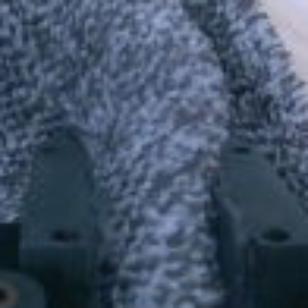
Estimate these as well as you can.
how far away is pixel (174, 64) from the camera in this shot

Somewhere near 0.105 m.

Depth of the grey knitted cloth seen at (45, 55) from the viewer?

It's roughly 0.111 m from the lens.

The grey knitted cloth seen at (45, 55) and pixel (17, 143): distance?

Straight line: 0.015 m.

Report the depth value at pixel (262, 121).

Around 0.119 m.

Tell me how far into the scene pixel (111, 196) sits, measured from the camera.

0.094 m or so.

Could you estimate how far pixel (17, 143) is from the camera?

About 0.110 m.

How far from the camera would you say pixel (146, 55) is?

I'd say 0.106 m.

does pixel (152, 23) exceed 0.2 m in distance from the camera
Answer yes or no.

no

